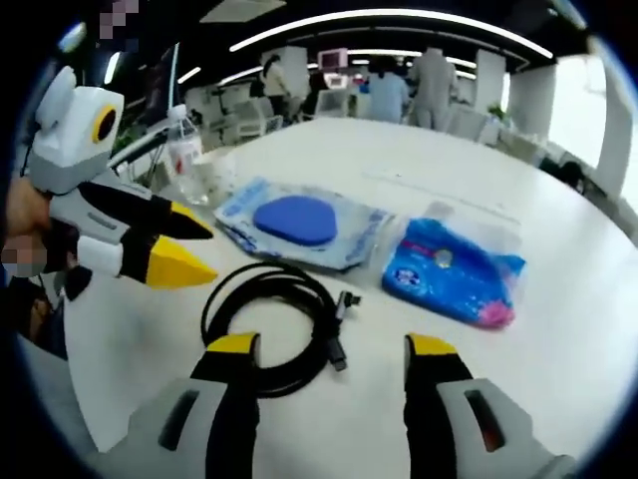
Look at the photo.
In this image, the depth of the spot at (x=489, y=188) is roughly 328 millimetres.
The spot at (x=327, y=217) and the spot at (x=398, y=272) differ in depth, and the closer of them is the spot at (x=398, y=272).
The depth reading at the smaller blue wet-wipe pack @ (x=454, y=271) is 168 millimetres.
